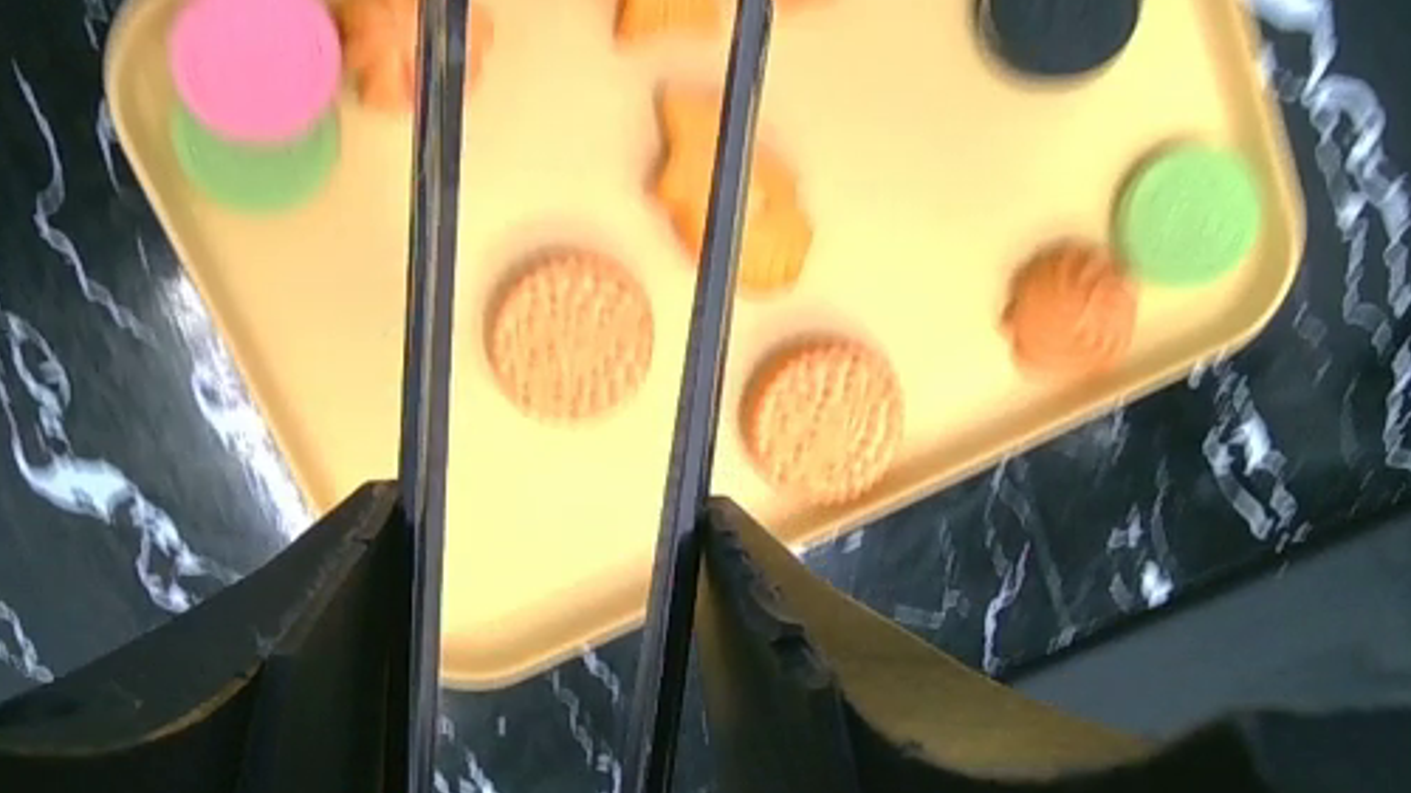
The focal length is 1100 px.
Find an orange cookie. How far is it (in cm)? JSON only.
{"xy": [571, 331], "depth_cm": 31.4}
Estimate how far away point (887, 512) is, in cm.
35.2
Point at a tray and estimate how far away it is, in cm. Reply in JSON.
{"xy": [941, 165], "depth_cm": 32.7}
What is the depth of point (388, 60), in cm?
29.3
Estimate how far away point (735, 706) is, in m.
0.118
